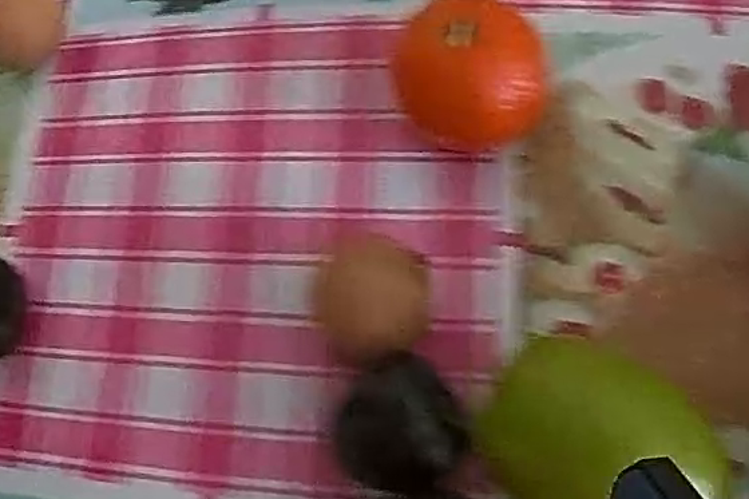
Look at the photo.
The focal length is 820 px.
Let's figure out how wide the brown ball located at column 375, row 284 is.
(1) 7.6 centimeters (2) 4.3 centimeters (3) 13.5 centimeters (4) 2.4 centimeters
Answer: (4) 2.4 centimeters
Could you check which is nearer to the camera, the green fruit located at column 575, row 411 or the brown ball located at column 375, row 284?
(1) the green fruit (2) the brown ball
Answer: (1) the green fruit
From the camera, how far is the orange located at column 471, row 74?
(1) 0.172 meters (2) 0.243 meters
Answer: (1) 0.172 meters
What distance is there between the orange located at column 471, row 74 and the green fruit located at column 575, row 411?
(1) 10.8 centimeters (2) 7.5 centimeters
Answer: (2) 7.5 centimeters
